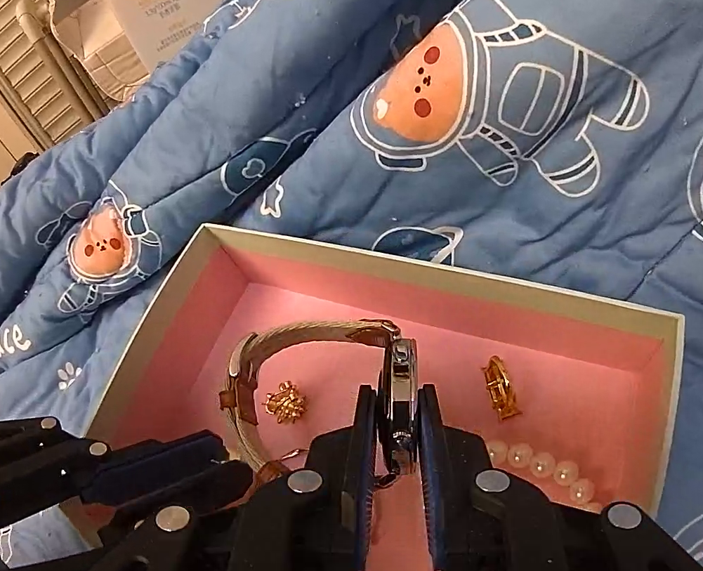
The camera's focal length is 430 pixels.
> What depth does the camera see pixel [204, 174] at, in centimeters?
20.3 cm or so.
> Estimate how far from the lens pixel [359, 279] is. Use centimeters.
Close to 17.3 cm.
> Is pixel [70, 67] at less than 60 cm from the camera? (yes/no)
no
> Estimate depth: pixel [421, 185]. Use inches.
Somewhere near 6.9 in.
